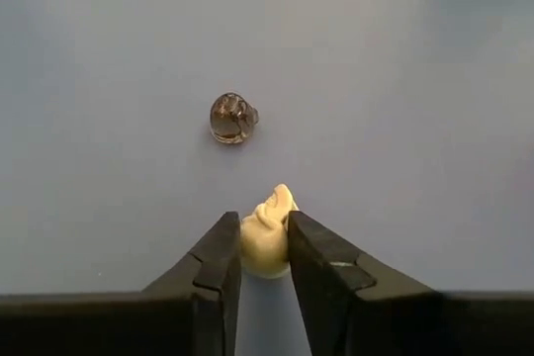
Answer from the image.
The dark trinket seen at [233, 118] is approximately 2 centimeters in width.
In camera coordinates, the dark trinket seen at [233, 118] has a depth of 13 centimeters.
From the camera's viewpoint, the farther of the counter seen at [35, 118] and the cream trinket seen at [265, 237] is the counter.
